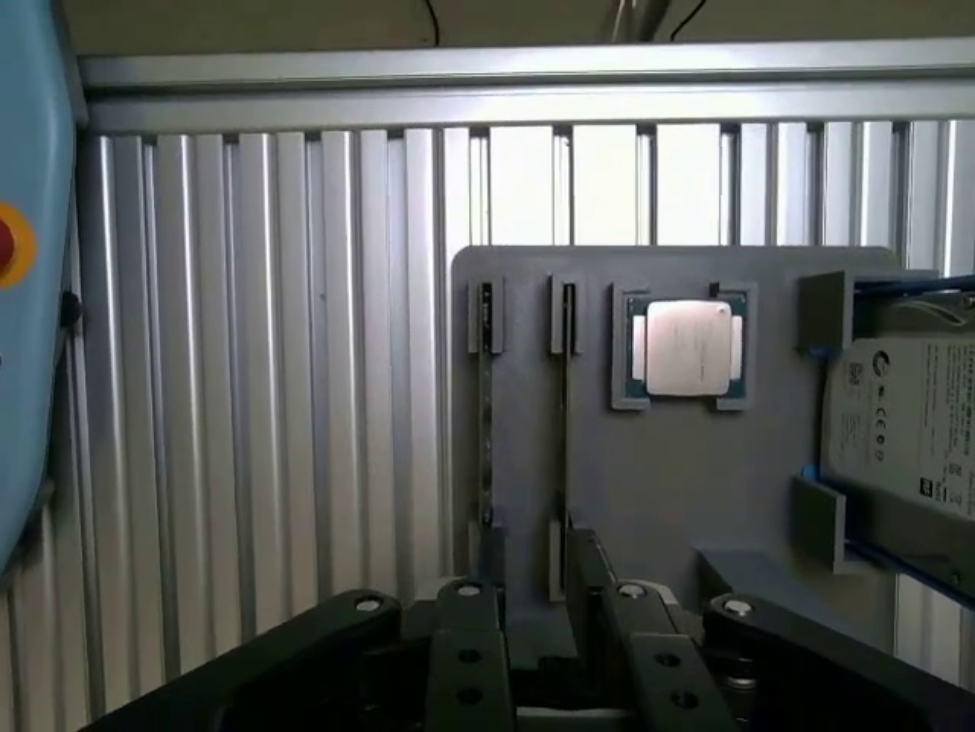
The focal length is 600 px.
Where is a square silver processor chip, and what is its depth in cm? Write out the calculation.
Pixel: (689, 359)
Endpoints: (643, 348), (739, 348)
Size in pixels = 739 - 643 = 96 px
Real size ≈ 4.3 cm
Depth = focal length · real size / size in pixels = 600 · 4.3 / 96 = 26.9 cm
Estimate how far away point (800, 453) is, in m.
0.28
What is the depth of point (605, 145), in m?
0.28
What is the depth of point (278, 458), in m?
0.30
